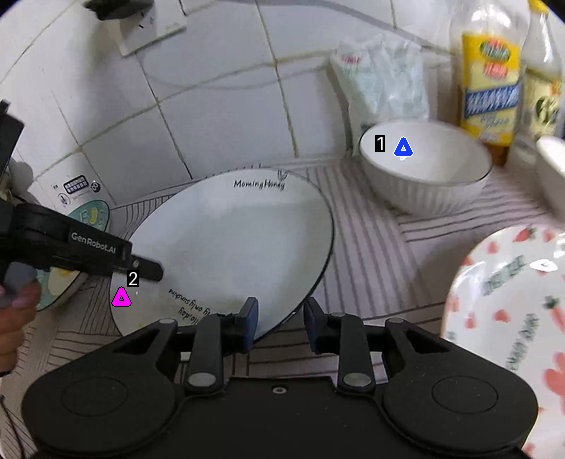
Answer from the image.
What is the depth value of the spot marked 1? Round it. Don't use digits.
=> Twenty-five centimetres
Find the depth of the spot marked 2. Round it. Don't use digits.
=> Twenty centimetres
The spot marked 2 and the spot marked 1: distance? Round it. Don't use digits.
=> Thirty-one centimetres
